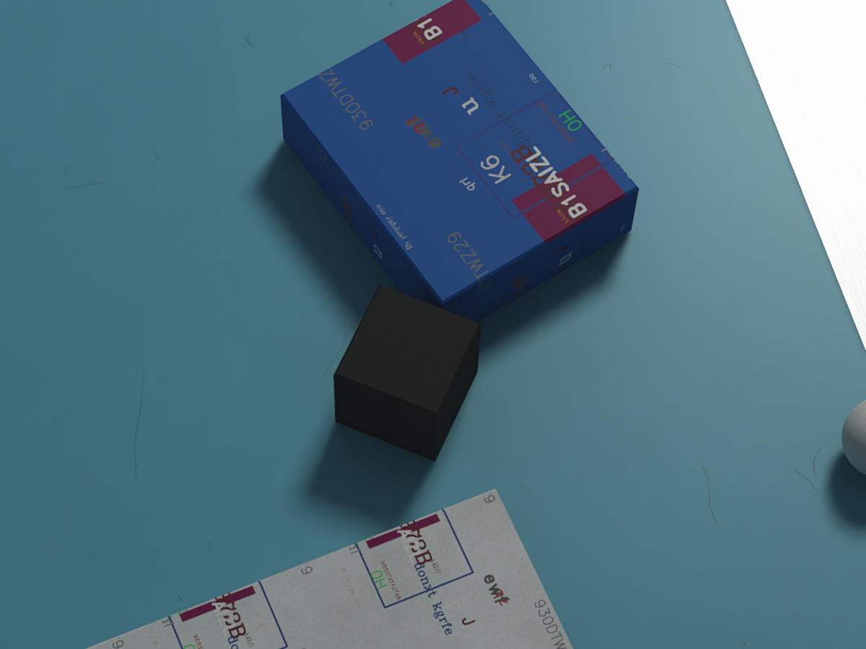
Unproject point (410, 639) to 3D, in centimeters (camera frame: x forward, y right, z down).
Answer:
(71.9, -0.7, 9.3)

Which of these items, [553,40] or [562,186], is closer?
[562,186]

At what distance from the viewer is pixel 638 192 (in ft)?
2.54

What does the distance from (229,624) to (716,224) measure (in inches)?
8.30

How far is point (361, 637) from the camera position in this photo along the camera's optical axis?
2.360ft

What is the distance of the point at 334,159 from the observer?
2.543 feet

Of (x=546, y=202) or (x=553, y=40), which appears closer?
(x=546, y=202)

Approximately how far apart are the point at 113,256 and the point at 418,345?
0.378 feet

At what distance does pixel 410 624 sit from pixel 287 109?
17.7 cm

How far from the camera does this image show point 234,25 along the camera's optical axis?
83.2cm

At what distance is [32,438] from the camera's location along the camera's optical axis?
759mm

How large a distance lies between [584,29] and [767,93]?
66mm

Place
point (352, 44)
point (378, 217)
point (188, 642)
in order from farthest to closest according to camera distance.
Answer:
point (352, 44) → point (378, 217) → point (188, 642)

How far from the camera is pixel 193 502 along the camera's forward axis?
2.459 ft

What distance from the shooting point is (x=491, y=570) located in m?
0.73

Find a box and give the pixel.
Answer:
[458,161]

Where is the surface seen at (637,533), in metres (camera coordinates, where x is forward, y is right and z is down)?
(0.748, 0.063, 0.064)

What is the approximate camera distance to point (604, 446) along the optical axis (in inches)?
29.97
